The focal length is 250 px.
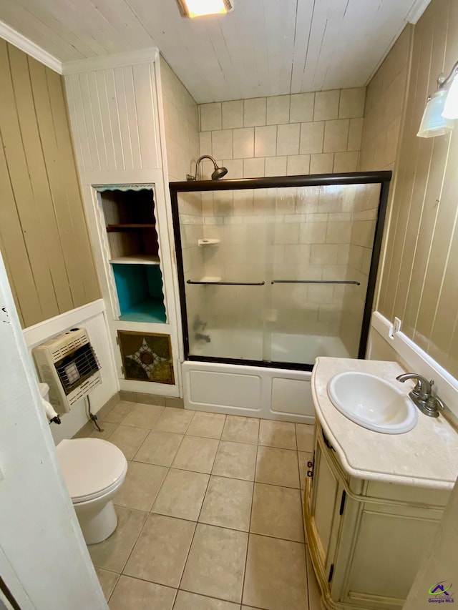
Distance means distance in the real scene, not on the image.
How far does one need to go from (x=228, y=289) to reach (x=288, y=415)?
1.20 m

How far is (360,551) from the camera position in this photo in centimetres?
89

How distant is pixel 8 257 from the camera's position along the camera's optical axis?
1.34 metres

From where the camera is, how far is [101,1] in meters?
1.17

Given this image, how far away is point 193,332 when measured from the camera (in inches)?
87.4

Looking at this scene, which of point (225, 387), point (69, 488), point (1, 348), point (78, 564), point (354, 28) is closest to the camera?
point (1, 348)

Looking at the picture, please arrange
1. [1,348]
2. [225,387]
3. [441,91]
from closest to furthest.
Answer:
[1,348] < [441,91] < [225,387]

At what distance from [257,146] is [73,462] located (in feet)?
8.81

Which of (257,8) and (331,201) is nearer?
(257,8)

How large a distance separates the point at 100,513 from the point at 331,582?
1091mm

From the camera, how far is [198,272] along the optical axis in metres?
2.27

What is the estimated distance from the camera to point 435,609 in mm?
489

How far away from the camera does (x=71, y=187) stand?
1735 mm

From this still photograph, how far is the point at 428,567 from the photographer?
521 mm

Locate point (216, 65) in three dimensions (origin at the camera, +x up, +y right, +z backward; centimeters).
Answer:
(163, -9, -170)

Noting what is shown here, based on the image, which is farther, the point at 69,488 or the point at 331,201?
the point at 331,201

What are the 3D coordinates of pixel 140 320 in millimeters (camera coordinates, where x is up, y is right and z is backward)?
(-127, -747, -2109)

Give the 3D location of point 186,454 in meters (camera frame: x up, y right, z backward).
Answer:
(-1.05, -0.30, -1.76)

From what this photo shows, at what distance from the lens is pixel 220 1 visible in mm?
1134

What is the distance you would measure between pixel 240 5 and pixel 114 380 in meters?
2.60

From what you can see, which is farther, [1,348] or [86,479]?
[86,479]

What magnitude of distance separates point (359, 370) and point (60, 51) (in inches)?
97.7

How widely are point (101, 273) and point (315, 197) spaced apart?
190 centimetres
